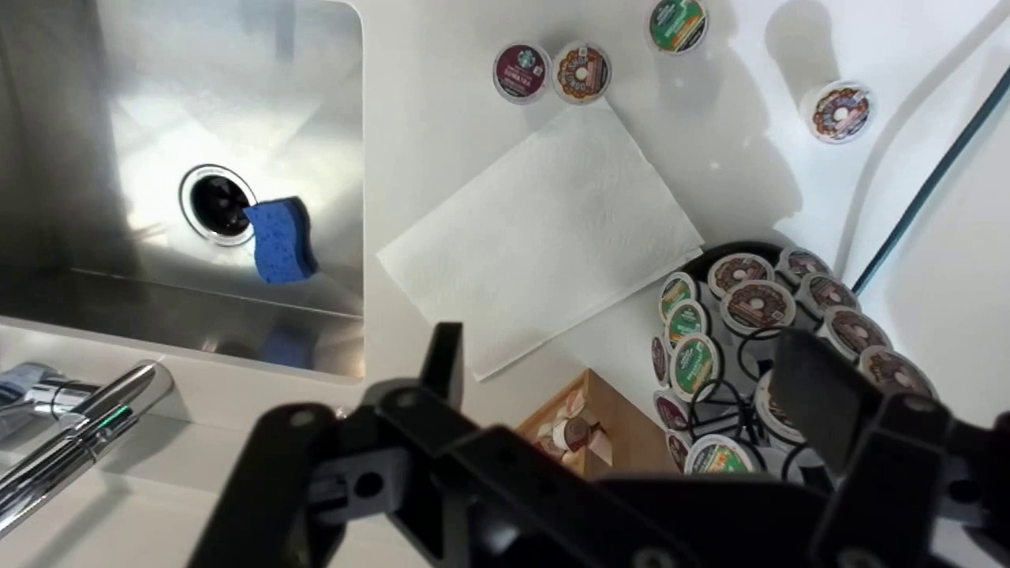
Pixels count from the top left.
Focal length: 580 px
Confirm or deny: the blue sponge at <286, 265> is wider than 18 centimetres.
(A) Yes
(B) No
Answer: B
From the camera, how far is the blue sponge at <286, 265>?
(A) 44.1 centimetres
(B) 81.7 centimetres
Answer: B
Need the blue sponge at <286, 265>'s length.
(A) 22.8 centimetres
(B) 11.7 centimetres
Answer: B
